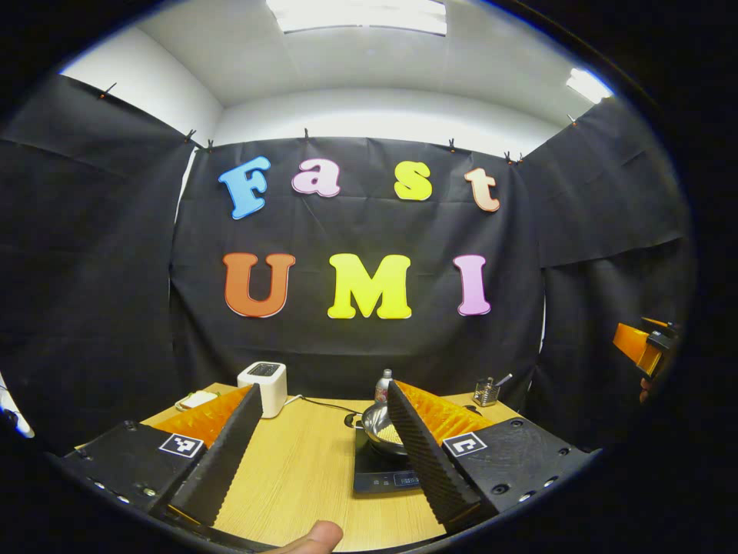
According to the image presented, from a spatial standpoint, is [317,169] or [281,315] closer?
[281,315]

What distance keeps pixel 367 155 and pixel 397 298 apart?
2.818 ft

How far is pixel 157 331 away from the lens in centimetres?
71.4

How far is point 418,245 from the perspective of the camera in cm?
110.5

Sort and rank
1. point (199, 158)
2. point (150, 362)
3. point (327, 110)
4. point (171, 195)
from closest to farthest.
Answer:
point (150, 362) → point (171, 195) → point (199, 158) → point (327, 110)

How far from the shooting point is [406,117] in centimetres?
140.2

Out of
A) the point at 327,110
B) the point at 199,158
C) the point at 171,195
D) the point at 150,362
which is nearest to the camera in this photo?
the point at 150,362

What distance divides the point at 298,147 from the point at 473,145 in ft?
3.60

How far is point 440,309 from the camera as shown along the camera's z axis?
103.1 cm

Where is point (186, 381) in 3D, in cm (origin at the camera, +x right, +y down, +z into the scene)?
(-79.6, 53.8, 78.0)

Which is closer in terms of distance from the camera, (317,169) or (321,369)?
(321,369)

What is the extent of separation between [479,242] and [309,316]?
0.87 metres

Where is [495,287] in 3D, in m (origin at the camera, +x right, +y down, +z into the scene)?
(0.603, 0.051, 1.057)

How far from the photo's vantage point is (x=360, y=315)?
1.01 m

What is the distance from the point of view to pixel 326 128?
4.718 ft

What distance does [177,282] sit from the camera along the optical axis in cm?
86.0

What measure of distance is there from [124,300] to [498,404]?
1486mm

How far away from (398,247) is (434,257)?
0.17 metres

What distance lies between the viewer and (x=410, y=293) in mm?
1060

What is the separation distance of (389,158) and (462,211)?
503 mm

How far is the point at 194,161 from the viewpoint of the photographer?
0.97 m

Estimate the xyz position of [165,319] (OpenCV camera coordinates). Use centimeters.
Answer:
(-85.9, 20.8, 77.1)

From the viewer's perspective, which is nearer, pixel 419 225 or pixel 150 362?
pixel 150 362
